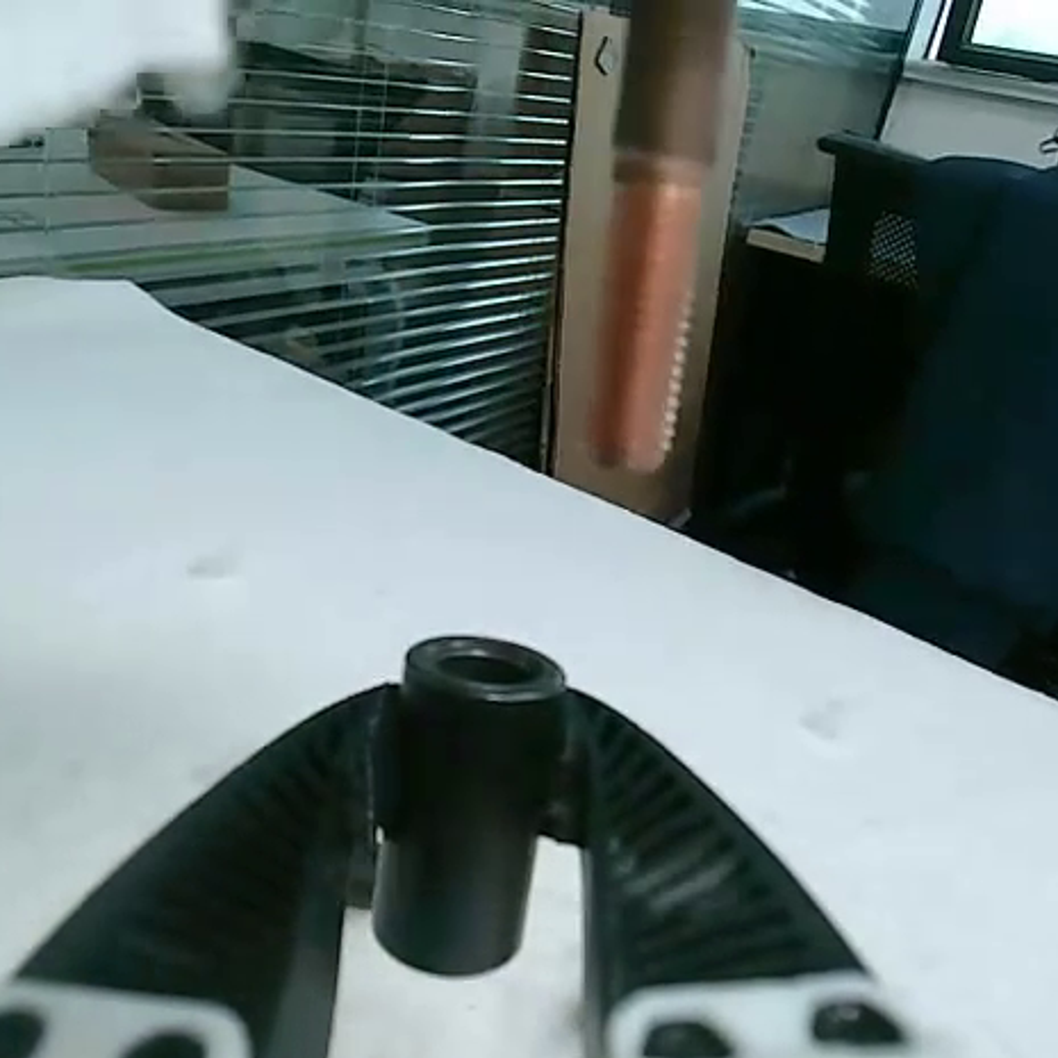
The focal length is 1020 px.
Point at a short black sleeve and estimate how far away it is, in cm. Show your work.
Position in the image: (465, 797)
Edge pixels: (478, 638), (478, 972)
Size in the image = 972 - 638 = 334 px
Physical size ≈ 4.0 cm
Depth = focal length * physical size / size in the image = 1020 * 4.0 / 334 = 12.2 cm
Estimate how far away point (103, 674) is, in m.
0.340
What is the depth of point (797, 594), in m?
0.465
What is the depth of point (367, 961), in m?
0.254
